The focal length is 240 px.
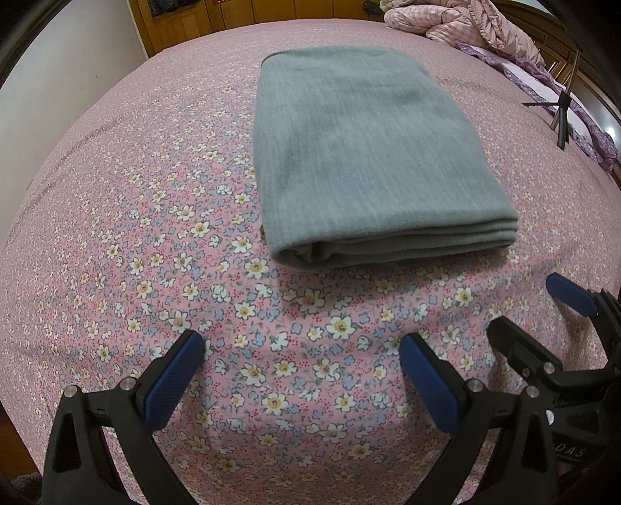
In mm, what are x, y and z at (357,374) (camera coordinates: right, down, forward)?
(29, 55, 110)

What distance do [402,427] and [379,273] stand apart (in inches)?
3.42

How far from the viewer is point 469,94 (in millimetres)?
213

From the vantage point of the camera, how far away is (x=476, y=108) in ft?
0.64

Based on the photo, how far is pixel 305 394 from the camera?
0.11 m

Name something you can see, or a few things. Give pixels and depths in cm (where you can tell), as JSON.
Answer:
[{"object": "pink floral bedsheet", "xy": [155, 241], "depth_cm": 14.4}, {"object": "grey pants", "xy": [360, 155]}]

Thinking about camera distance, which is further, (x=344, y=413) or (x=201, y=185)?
(x=201, y=185)

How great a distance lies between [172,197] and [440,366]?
7.69 inches

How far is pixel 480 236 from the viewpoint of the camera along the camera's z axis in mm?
107

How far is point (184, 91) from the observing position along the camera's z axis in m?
0.23

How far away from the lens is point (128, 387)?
2.41 inches

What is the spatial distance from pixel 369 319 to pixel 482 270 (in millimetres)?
86

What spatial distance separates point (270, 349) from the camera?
114mm

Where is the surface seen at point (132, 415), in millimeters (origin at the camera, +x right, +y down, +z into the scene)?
(-52, 46, 49)

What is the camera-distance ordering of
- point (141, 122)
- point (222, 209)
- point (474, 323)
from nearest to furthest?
point (474, 323) < point (222, 209) < point (141, 122)

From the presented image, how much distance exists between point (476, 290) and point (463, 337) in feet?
0.10

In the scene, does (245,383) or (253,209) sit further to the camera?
(253,209)

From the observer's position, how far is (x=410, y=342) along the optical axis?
0.10 meters
